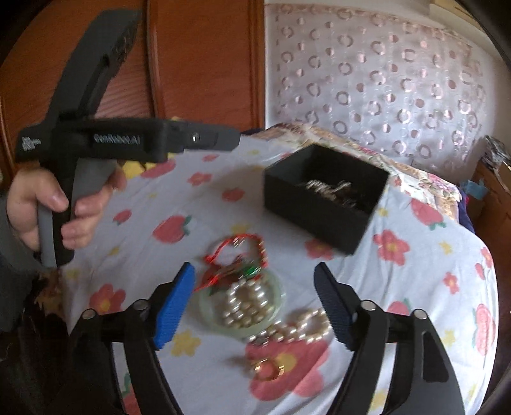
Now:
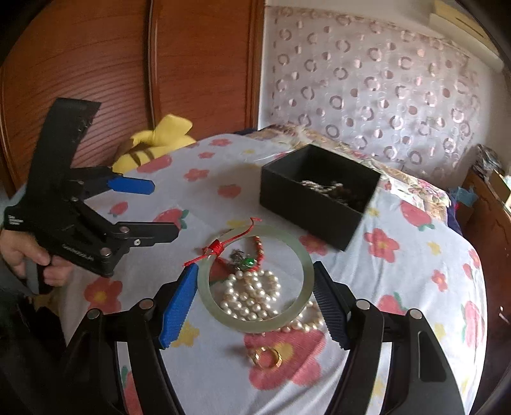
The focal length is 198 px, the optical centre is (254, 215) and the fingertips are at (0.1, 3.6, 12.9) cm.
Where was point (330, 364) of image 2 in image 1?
[333, 376]
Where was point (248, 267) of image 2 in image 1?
[252, 275]
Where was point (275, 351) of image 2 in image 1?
[277, 362]
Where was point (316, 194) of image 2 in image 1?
[322, 196]
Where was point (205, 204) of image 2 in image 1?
[209, 209]
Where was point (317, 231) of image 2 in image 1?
[324, 235]
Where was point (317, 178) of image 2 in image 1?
[324, 177]
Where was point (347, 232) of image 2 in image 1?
[354, 234]
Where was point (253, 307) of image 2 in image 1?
[256, 317]
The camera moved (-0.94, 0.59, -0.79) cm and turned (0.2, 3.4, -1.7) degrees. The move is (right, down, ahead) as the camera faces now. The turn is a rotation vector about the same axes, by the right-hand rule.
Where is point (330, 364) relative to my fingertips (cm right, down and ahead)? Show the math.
In image 1: (333, 376)
Lens distortion: too large to triangulate
Depth by eye: about 11.4 cm
Right of the camera: about 6.0 cm
Down from the camera: about 11.9 cm
From the fingertips = (right, down, depth) - fingertips = (6.0, 11.9, 11.4) - (0.1, 3.6, 12.9) = (5.9, 8.3, -1.5) cm
Between the fingers? no
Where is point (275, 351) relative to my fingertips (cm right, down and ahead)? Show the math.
In image 1: (277, 362)
Lens distortion: significant, but it mostly cancels in the depth
Without the rotation = (277, 362) rotated by (-0.2, -3.4, 1.7) degrees = (261, 363)
Parallax in x = 261 - 275 = -14 px
Pixels from centre = 261 - 254 = 7 px
Depth = (focal length * move right - pixels from centre * move ahead) / parallax = (198 * (-0.94) - 7 * (-0.79)) / (-14) = (-186.12 - (-5.53)) / (-14) = -180.59 / (-14) = 12.9 cm
Right of the camera: about 1.7 cm
Down from the camera: about 10.8 cm
From the fingertips = (right, down, depth) - fingertips = (1.7, 10.8, 12.9) - (0.1, 3.6, 12.9) = (1.6, 7.2, 0.0) cm
Between the fingers? no
